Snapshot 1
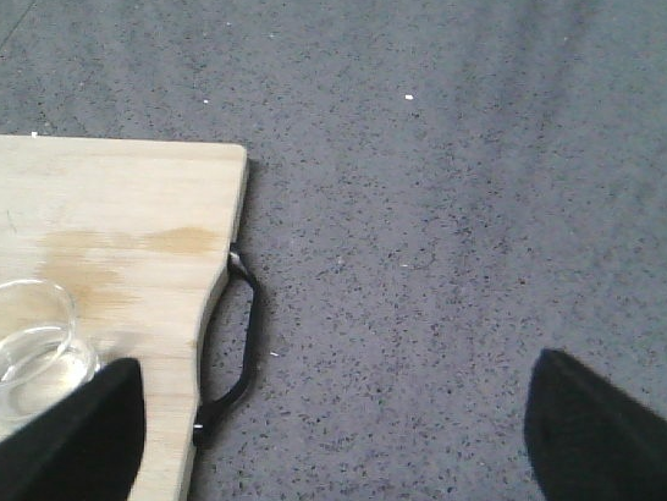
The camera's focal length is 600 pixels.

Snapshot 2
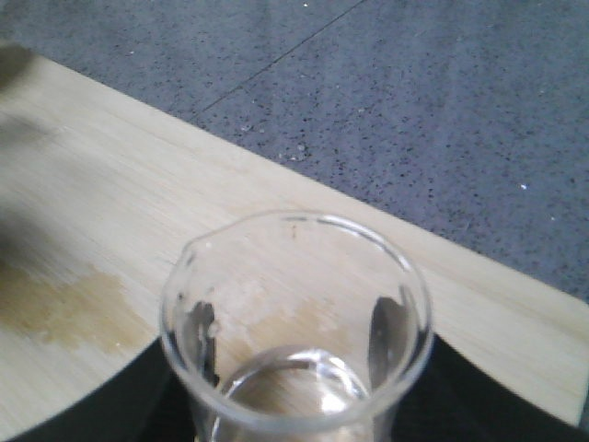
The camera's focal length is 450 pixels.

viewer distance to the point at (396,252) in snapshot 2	15.2 cm
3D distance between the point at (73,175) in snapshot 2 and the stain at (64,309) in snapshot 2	7.3 cm
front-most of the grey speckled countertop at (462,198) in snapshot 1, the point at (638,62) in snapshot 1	the grey speckled countertop at (462,198) in snapshot 1
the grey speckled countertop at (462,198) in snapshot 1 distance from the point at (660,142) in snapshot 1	15.9 cm
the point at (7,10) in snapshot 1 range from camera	52.6 cm
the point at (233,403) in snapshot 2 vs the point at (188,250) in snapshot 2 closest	the point at (233,403) in snapshot 2
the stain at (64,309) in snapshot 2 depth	15.5 cm
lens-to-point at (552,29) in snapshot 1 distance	52.0 cm
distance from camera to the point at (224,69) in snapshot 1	47.7 cm
